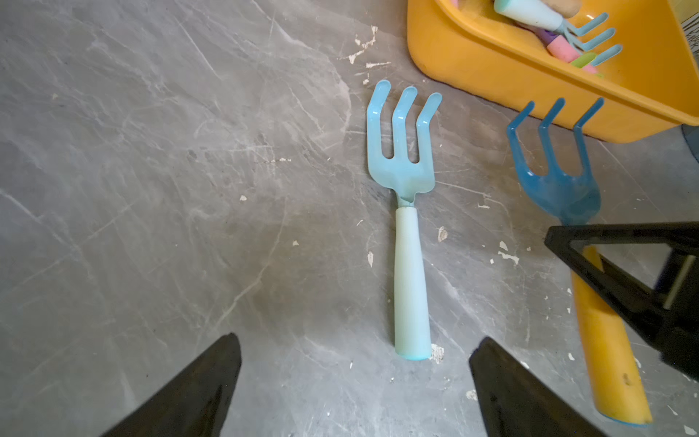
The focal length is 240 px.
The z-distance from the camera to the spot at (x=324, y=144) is 8 inches.
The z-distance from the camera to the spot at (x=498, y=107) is 11 inches.
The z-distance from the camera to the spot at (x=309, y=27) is 9 inches.
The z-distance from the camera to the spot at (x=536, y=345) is 8 inches.
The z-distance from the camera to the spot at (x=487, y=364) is 3 inches.
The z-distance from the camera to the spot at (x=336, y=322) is 7 inches.
